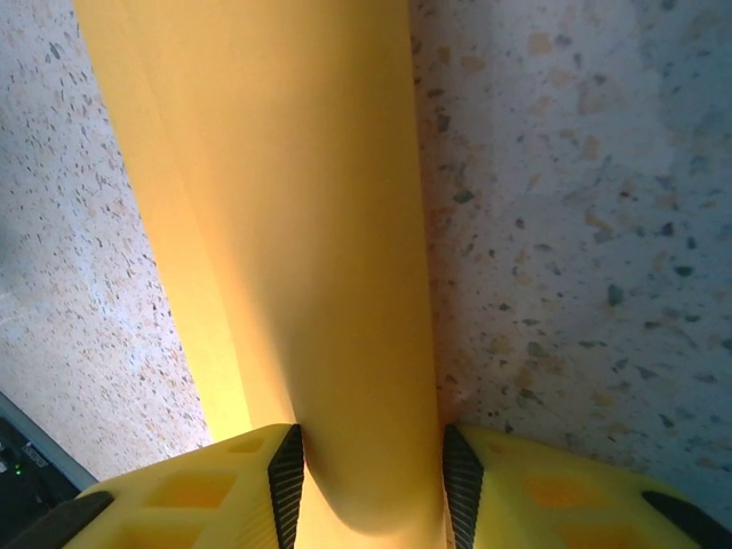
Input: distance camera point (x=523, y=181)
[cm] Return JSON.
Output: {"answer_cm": 6.5}
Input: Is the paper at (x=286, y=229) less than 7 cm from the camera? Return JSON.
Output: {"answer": false}
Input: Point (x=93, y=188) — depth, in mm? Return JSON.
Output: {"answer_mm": 144}
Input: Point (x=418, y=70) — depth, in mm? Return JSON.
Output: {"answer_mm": 67}
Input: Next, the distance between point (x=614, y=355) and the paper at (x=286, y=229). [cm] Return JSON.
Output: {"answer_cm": 6.0}
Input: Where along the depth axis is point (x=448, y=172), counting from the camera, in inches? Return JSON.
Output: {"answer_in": 2.8}
